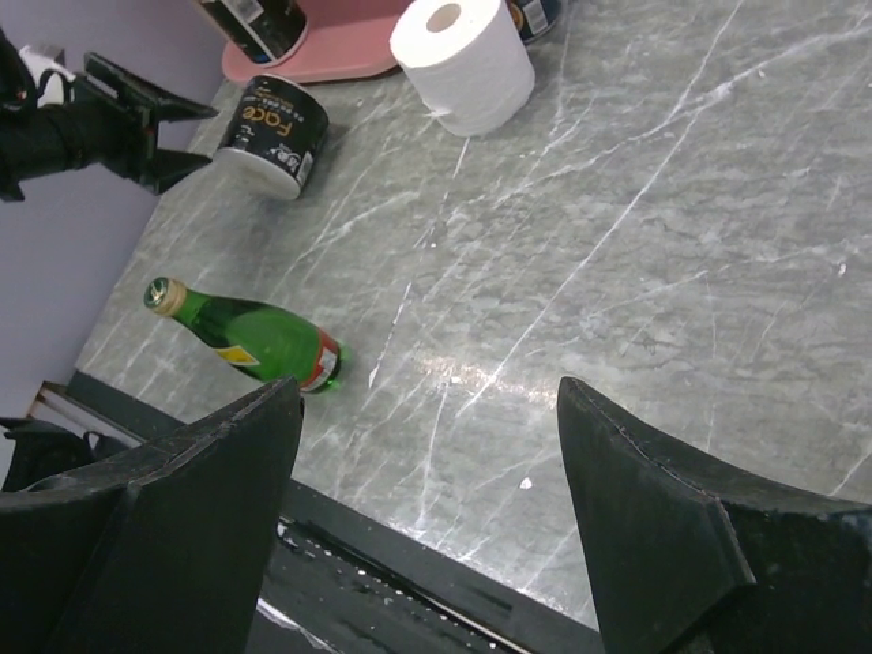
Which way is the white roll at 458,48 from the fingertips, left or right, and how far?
right 1.2 cm
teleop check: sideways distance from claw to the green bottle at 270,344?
left 14.3 cm
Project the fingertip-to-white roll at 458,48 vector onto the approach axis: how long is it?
roughly 40.0 cm
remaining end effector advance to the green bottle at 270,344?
roughly 19.1 cm
